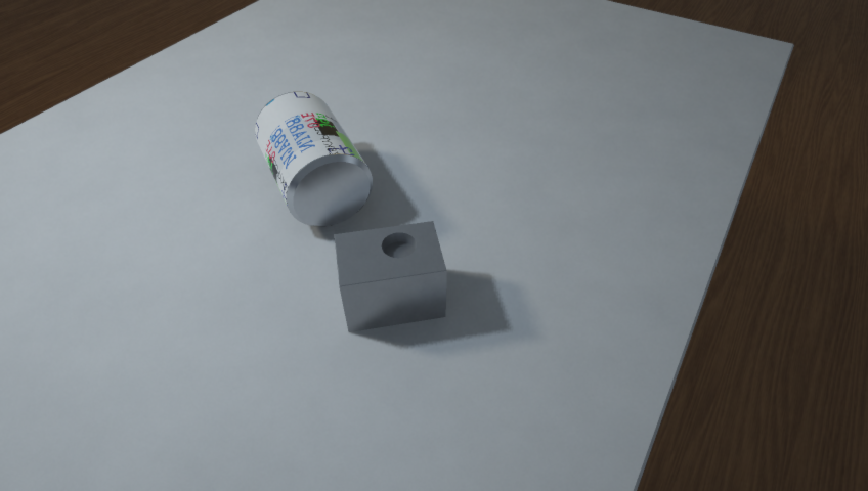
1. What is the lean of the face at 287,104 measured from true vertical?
82°
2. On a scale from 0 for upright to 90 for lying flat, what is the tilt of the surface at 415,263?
90°
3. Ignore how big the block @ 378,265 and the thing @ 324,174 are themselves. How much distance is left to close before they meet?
60 mm
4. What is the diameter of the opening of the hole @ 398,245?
25 mm
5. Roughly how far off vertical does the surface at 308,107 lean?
74°
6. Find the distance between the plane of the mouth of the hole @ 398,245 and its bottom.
10 mm
